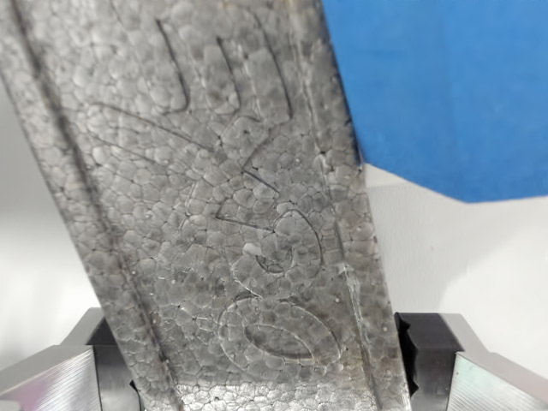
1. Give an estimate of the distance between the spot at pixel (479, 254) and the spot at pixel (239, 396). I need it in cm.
about 6.7 cm
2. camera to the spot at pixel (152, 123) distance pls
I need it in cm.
about 7.0 cm
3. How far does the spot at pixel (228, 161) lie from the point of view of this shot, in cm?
about 7.2 cm
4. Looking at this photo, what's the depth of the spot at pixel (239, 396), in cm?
about 9.1 cm
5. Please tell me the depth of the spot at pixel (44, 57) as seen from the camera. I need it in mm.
about 67 mm
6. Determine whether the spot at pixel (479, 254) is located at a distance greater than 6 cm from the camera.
yep
